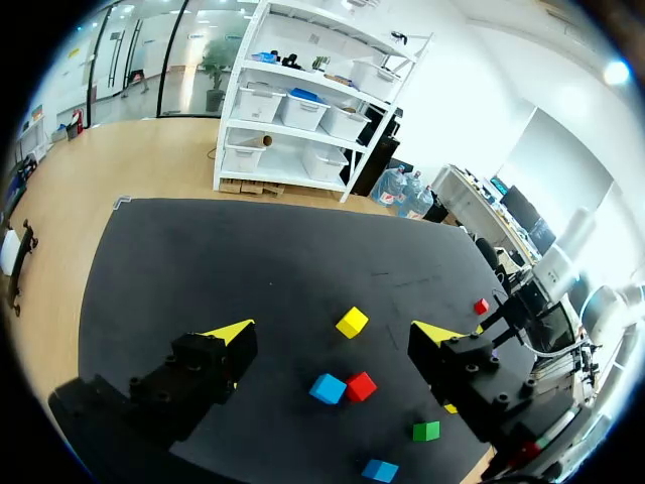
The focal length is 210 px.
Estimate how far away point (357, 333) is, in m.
0.282
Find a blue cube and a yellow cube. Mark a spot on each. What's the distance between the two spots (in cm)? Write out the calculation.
Blue cube: at (328, 388), depth ≈ 20.9 cm
Yellow cube: at (355, 320), depth ≈ 28.9 cm
Offset in the image plane ≈ 7.2 cm
Depth offset = 28.9 - 20.9 = 8.0 cm
Total distance = sqrt(offset in the image plane^2 + depth offset^2) = sqrt(7.2^2 + 8.0^2) = 10.8 cm
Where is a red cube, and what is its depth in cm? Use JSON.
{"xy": [361, 387], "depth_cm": 22.3}
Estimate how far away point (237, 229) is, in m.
0.347
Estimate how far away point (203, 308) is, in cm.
23.6
